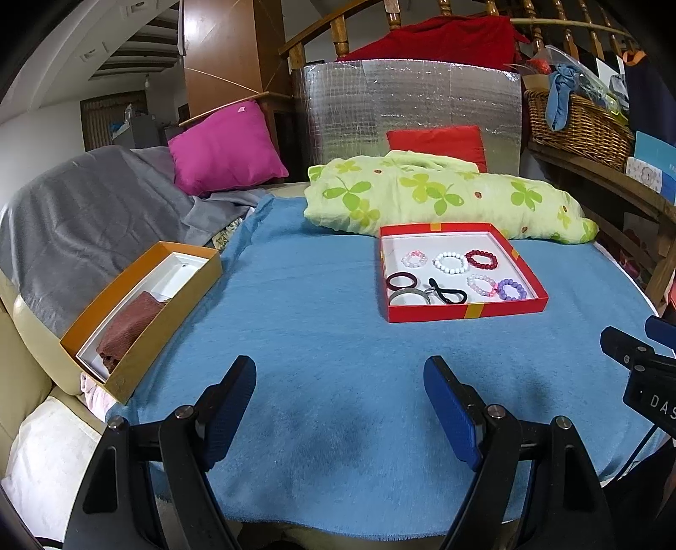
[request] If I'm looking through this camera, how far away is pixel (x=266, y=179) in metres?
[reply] 0.802
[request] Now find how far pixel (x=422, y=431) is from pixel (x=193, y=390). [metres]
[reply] 0.294
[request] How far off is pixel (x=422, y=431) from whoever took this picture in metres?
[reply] 0.229
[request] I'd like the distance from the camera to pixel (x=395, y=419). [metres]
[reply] 0.245
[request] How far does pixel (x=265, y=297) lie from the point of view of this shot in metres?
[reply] 0.442
